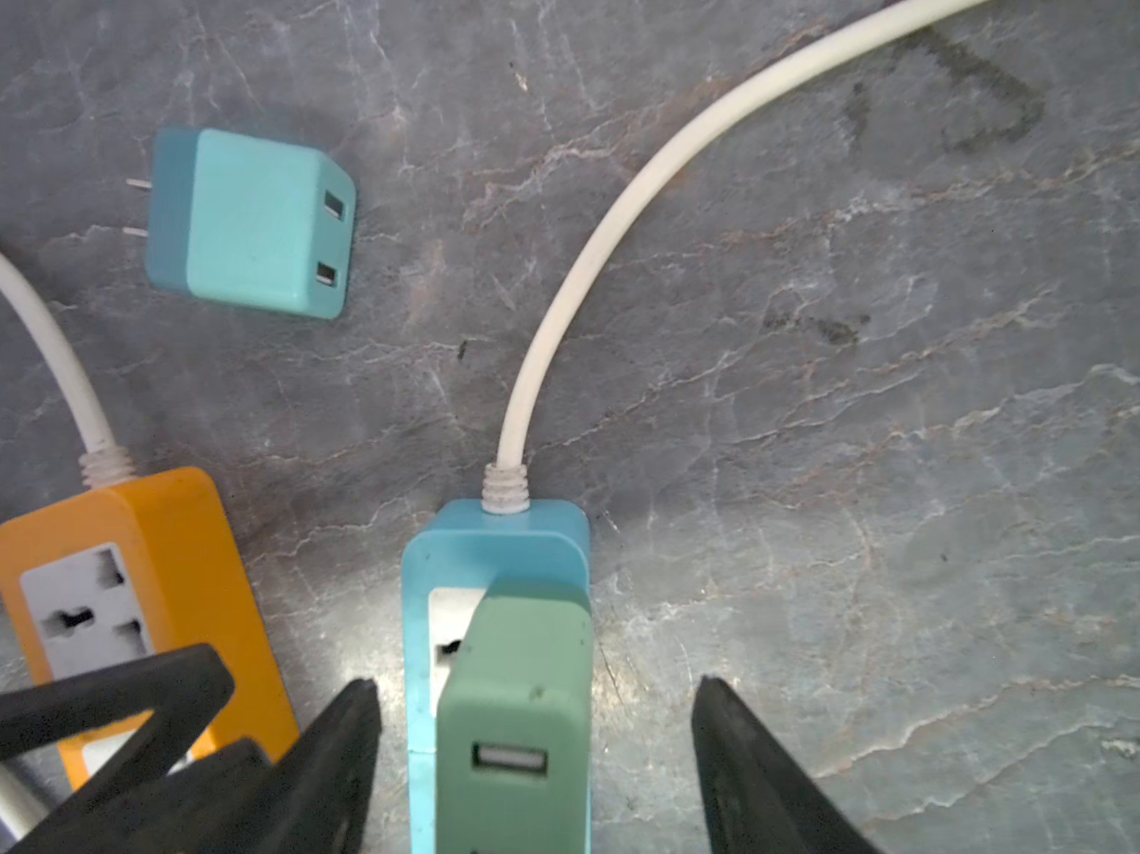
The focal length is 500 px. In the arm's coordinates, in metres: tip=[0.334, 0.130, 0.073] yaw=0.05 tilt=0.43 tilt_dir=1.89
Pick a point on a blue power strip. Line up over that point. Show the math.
Blue power strip: pixel (422, 611)
Where the gripper would land: (527, 708)
Error right in the picture ≈ -0.031 m
Error up in the picture ≈ 0.004 m
Picture right, in the arm's axes = (cos(yaw), sin(yaw)) = (cos(0.05), sin(0.05)) = (0.999, 0.050)
Picture up, in the arm's axes = (-sin(yaw), cos(yaw)) = (-0.050, 0.999)
Move = error right × picture right + error up × picture up = -0.031 × (0.999, 0.050) + 0.004 × (-0.050, 0.999) = (-0.031, 0.002) m
New position = tip + move = (0.334, 0.130) + (-0.031, 0.002) = (0.303, 0.132) m
Distance to move = √((-0.031)² + 0.002²) = 0.031 m
Lined up before moving (within 0.02 m)? 0.031 ≥ 0.02, so no
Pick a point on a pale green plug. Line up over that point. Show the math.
Pale green plug: pixel (518, 689)
Where the gripper would land: (527, 708)
Error right in the picture ≈ 0.001 m
Error up in the picture ≈ 0.012 m
Picture right, in the arm's axes = (cos(yaw), sin(yaw)) = (cos(0.05), sin(0.05)) = (0.999, 0.050)
Picture up, in the arm's axes = (-sin(yaw), cos(yaw)) = (-0.050, 0.999)
Move = error right × picture right + error up × picture up = 0.001 × (0.999, 0.050) + 0.012 × (-0.050, 0.999) = (0.000, 0.012) m
New position = tip + move = (0.334, 0.130) + (0.000, 0.012) = (0.334, 0.142) m
Distance to move = √(0.000² + 0.012²) = 0.012 m
Lined up before moving (within 0.02 m)? 0.012 < 0.02, so yes
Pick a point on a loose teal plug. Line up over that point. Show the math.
Loose teal plug: pixel (257, 222)
Where the gripper would land: (527, 708)
Error right in the picture ≈ -0.075 m
Error up in the picture ≈ 0.099 m
Picture right, in the arm's axes = (cos(yaw), sin(yaw)) = (cos(0.05), sin(0.05)) = (0.999, 0.050)
Picture up, in the arm's axes = (-sin(yaw), cos(yaw)) = (-0.050, 0.999)
Move = error right × picture right + error up × picture up = -0.075 × (0.999, 0.050) + 0.099 × (-0.050, 0.999) = (-0.080, 0.095) m
New position = tip + move = (0.334, 0.130) + (-0.080, 0.095) = (0.254, 0.225) m
Distance to move = √((-0.080)² + 0.095²) = 0.124 m
Lined up before moving (within 0.02 m)? 0.124 ≥ 0.02, so no
